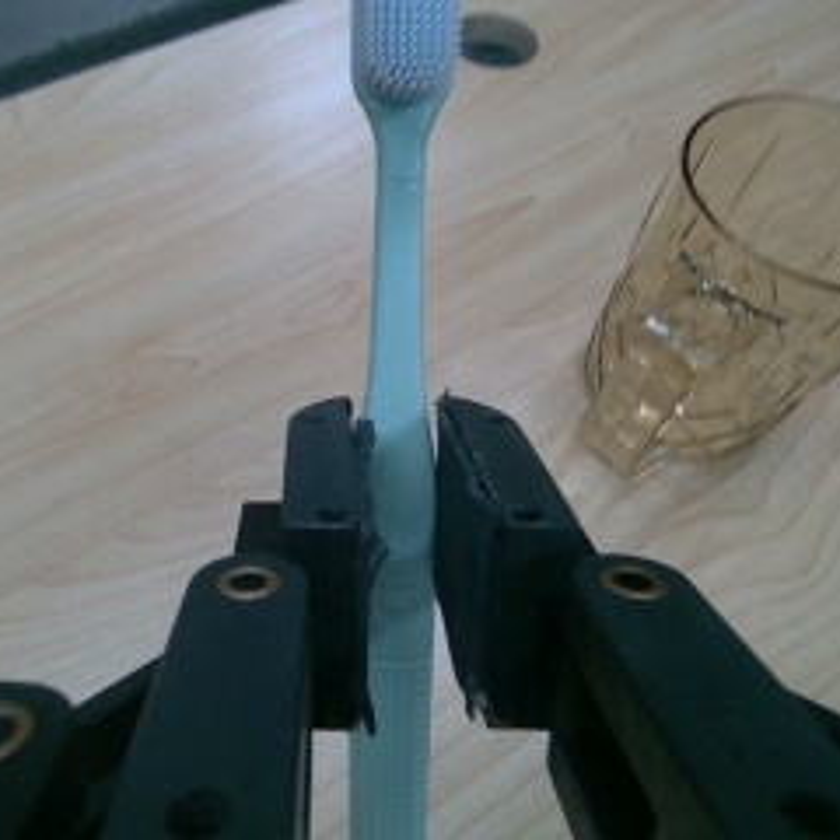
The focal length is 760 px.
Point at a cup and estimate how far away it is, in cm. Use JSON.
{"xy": [806, 232], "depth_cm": 25.5}
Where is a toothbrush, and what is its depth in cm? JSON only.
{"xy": [404, 47], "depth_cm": 9.4}
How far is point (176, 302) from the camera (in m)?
0.308
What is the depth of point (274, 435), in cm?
27.7
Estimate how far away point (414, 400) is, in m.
0.097
